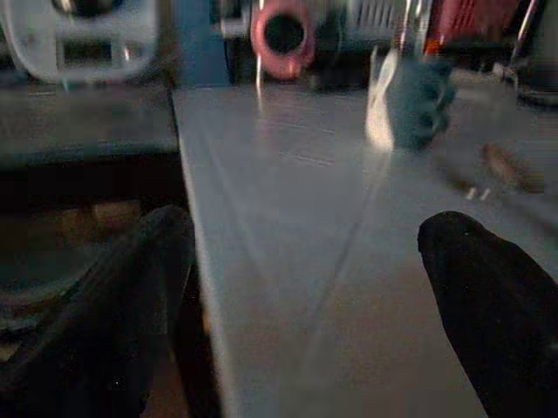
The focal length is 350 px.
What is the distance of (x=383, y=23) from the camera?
70.9cm

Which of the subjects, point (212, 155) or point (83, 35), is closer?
point (212, 155)

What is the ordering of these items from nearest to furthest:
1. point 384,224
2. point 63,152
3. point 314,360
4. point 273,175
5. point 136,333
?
point 136,333
point 314,360
point 384,224
point 273,175
point 63,152

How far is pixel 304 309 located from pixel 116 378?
0.357 feet

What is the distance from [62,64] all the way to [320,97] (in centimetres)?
47.9

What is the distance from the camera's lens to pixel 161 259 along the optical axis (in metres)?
0.079

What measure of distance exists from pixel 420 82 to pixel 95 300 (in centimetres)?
32.8

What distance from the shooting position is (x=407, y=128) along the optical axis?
0.340m

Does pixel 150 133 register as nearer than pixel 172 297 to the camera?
No

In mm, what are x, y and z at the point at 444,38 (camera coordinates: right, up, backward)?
(345, 346, -735)

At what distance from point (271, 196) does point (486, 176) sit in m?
0.184

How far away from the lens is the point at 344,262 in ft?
0.627

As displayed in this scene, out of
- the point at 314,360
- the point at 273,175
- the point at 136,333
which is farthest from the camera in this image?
the point at 273,175

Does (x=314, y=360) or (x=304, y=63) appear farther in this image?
(x=304, y=63)

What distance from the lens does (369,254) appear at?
0.197 m

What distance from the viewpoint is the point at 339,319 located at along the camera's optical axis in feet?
0.506

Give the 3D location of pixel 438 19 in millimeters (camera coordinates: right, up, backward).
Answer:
(325, 377, -718)

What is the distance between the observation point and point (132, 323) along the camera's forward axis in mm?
66

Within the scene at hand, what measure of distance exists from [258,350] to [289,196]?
0.138 metres

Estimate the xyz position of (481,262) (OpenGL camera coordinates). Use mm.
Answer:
(43, -12, -74)

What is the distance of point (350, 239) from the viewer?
0.211 metres

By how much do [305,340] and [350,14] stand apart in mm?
709

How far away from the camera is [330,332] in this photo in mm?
148
